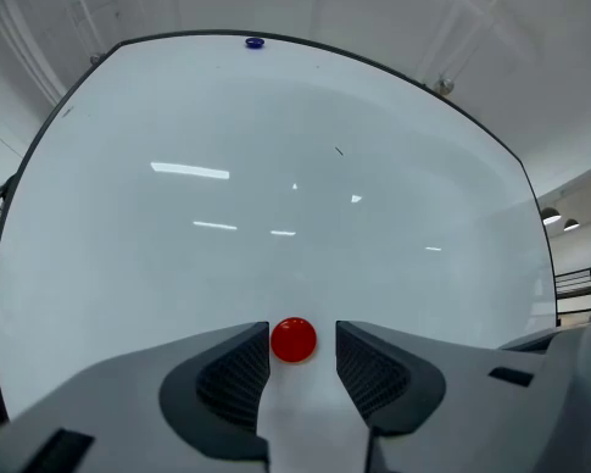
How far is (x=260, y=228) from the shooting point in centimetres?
13.9

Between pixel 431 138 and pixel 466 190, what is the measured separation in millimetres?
98

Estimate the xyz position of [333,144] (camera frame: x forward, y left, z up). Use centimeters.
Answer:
(17.5, -3.8, 9.6)

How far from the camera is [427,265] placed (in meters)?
0.157

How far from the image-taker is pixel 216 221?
0.442ft

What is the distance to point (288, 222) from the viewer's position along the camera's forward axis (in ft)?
0.472

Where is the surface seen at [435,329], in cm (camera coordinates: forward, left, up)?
(14.0, -13.5, -9.4)

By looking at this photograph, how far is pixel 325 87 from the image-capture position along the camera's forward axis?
204 mm

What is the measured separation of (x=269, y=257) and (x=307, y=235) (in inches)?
1.34

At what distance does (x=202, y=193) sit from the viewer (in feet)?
0.453

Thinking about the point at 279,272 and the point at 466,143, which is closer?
the point at 279,272

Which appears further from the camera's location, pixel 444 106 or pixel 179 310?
pixel 444 106

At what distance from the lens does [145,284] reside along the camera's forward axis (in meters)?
0.113

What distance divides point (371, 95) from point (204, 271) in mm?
308

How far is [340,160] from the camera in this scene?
171mm

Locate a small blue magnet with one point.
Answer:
(254, 43)

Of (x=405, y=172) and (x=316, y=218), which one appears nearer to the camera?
(x=316, y=218)

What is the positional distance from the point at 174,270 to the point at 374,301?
15.5cm
